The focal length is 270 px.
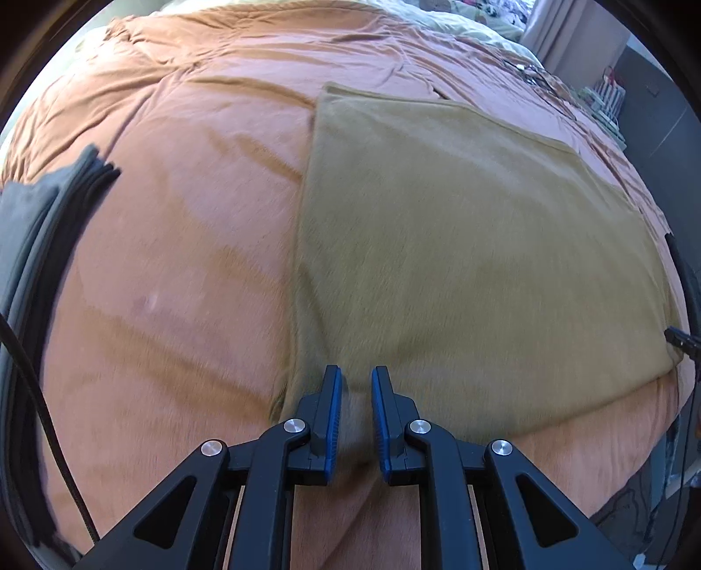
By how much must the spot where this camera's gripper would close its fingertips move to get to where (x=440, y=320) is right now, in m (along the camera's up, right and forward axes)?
(0.026, 0.046, 0.004)

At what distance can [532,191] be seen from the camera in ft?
0.623

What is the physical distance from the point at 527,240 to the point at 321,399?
17.4 centimetres

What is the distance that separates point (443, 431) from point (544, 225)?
0.191 metres

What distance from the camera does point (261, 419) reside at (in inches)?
4.17

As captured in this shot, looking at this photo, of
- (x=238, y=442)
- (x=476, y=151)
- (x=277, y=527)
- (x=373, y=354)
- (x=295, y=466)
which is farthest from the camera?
(x=476, y=151)

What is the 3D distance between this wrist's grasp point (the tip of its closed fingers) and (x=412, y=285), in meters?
0.055

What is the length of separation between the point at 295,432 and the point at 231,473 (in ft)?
0.080

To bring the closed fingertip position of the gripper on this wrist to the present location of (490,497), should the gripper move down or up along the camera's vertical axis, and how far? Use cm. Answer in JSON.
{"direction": "down", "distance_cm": 1.9}

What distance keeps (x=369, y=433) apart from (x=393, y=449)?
44 millimetres

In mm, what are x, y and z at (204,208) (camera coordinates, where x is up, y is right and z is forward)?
(60, -93, 146)

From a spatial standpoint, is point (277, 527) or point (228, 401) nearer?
point (277, 527)

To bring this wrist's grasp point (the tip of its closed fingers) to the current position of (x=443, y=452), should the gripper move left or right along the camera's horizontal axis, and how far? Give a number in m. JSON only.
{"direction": "right", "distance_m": 0.026}

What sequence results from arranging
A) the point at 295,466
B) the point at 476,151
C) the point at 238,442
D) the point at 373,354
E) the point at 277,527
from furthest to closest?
the point at 476,151
the point at 373,354
the point at 238,442
the point at 295,466
the point at 277,527

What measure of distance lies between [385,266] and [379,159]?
3.64 inches

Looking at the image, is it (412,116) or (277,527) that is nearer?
(277,527)

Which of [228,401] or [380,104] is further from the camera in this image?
[380,104]

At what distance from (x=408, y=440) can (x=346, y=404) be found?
4.6cm

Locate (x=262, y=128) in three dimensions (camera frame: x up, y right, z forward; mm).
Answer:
(150, -77, 187)

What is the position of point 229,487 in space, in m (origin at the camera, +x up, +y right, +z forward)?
(-0.055, -0.037, 0.061)

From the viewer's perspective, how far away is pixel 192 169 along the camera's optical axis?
160mm

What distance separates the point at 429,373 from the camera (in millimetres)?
125

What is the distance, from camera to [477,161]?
0.194 meters

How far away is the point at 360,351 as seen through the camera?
0.126 m

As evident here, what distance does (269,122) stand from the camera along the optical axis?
19.2cm

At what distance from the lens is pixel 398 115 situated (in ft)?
0.692

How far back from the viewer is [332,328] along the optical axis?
0.129m
